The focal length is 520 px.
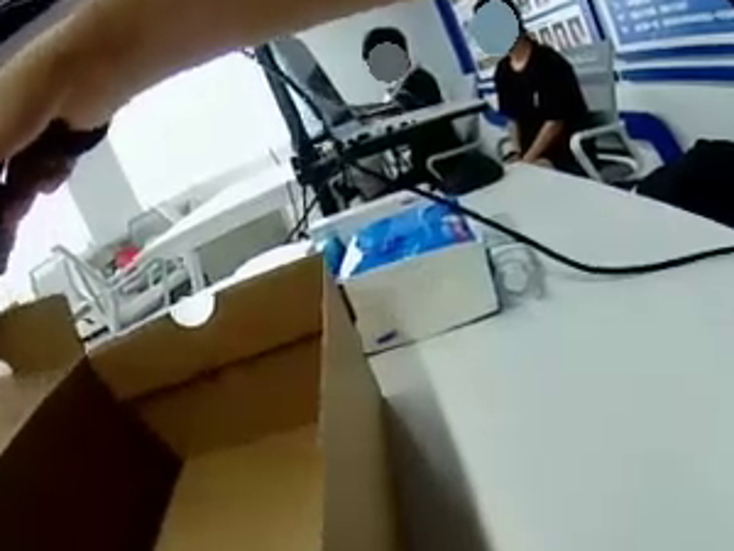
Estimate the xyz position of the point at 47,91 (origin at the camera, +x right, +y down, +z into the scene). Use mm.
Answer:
(-141, -91, 193)

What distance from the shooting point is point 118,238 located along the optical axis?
396.4 centimetres

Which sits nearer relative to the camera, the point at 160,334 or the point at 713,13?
the point at 160,334

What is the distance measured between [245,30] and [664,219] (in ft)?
1.11

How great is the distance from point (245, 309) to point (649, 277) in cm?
24.6

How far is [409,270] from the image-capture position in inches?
12.49

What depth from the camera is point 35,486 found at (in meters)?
0.17

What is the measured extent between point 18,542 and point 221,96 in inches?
155.78

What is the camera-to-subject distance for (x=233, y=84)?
12.020 ft

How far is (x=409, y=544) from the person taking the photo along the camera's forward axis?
0.586 feet

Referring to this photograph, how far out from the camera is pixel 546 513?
0.553 ft

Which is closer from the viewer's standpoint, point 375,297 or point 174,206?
point 375,297

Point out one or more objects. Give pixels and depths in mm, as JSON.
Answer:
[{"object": "white table", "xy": [718, 449], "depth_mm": 159}, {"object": "open box", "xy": [33, 547], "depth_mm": 154}]

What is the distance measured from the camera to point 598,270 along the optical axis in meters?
0.33

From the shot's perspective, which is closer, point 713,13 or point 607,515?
point 607,515

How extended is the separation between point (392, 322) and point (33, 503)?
0.23 m

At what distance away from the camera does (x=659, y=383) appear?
0.681ft

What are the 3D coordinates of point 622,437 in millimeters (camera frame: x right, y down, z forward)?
(107, 62, 188)
